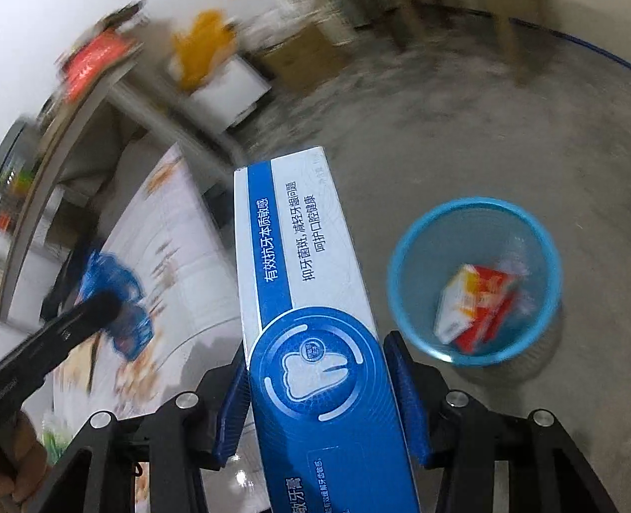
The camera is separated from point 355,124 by 996 mm.
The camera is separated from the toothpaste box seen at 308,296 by 105 mm.
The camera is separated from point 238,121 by 1453 mm.
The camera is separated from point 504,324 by 376 mm.
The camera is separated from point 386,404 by 82 mm.
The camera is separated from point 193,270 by 297 mm.
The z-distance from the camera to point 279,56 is 1108 mm.
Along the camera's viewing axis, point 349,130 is 1004 mm out.
